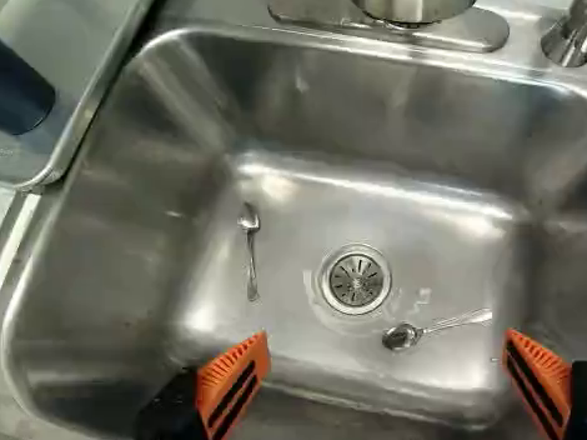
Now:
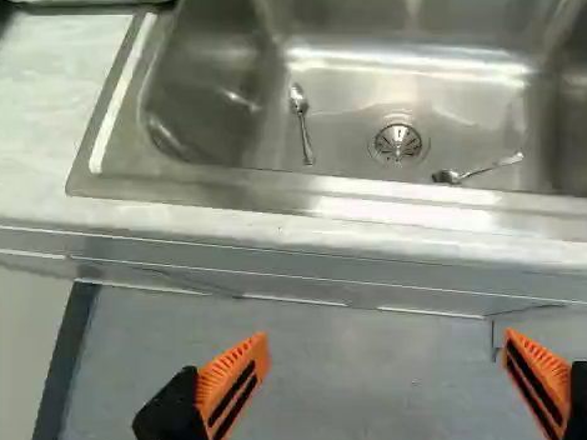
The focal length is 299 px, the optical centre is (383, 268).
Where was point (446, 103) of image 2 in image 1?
[416, 237]
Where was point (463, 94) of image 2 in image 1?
[435, 227]
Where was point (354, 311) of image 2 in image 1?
hidden
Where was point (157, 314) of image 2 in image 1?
hidden
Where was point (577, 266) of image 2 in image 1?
out of view
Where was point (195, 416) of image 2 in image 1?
on the gripper
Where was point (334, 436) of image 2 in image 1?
out of view
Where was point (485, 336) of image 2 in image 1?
hidden
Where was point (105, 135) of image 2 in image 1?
out of view
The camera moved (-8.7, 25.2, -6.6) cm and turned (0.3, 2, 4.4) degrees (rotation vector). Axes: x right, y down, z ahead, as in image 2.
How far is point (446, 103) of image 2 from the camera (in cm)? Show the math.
In image 1: (416, 237)
Lens distortion: small
Without the rotation = (416, 237) rotated by (-0.3, -2, -4.4) degrees = (403, 237)
Shift in y = 237 - 103 = 134 px
Pixels from centre = 237 - 268 = -31 px
Depth = (focal length × move down - pixels from centre × move ahead) / shift = (299 × 25.2 - (-31) × (-6.6)) / 134 = (7534.8 - 204.6) / 134 = 7330.2 / 134 = 54.7 cm
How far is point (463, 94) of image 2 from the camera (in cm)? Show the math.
In image 1: (435, 227)
Lens distortion: small
Without the rotation = (435, 227) rotated by (-0.3, -2, -4.4) degrees = (421, 225)
Shift in y = 225 - 94 = 131 px
Pixels from centre = 225 - 268 = -43 px
Depth = (focal length × move down - pixels from centre × move ahead) / shift = (299 × 25.2 - (-43) × (-6.6)) / 131 = (7534.8 - 283.8) / 131 = 7251 / 131 = 55.4 cm
